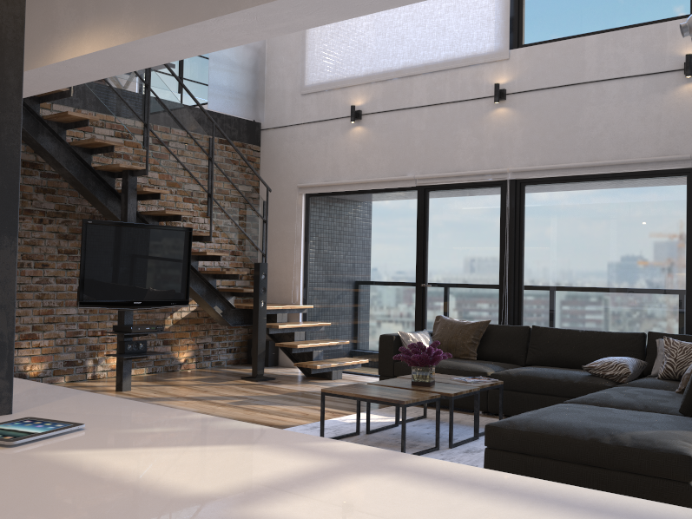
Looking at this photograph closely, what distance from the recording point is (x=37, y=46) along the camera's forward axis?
4.27m

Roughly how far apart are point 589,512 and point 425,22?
737cm

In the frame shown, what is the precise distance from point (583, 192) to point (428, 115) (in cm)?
182

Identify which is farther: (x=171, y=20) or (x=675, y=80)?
(x=675, y=80)

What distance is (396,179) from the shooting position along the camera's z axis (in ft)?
26.8

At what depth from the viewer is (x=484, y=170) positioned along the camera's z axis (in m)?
7.55

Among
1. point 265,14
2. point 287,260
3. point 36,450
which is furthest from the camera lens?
point 287,260

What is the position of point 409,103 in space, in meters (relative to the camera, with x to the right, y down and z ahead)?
(0.67, -1.64, 8.14)

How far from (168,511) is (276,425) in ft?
14.4

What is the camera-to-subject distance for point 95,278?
646cm

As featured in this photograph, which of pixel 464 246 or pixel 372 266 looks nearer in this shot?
pixel 464 246

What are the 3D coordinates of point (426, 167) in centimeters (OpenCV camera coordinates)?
(83, -95, 800)

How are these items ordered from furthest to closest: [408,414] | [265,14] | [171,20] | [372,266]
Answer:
[372,266]
[408,414]
[171,20]
[265,14]

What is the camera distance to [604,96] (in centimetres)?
691

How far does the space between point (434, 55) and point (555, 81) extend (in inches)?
53.4

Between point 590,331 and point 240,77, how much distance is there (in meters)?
5.01

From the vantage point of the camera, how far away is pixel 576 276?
710cm

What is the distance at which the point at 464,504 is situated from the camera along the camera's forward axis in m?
1.31

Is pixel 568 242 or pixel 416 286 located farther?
pixel 416 286

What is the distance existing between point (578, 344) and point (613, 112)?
2.09m

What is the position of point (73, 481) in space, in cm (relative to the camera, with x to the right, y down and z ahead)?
(-49, 40, 137)

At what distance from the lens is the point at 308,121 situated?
8.98m

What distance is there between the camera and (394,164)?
8.23 m
